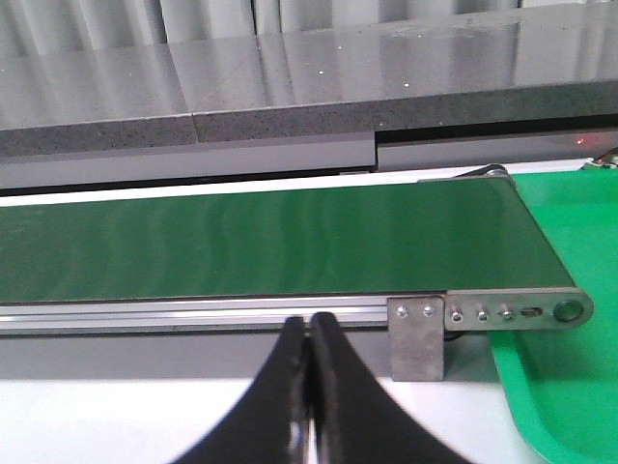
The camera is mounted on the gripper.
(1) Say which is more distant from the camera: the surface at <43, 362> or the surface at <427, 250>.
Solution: surface at <43, 362>
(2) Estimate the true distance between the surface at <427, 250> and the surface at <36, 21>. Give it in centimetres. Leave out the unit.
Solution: 120.5
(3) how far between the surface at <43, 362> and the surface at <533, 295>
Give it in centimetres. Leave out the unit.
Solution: 35.2
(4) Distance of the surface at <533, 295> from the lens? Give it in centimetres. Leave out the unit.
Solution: 27.3
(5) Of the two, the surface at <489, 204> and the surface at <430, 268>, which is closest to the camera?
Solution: surface at <430, 268>
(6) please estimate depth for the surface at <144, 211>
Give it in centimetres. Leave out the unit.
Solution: 41.9
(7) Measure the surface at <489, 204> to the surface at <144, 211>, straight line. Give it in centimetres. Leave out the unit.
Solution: 28.7
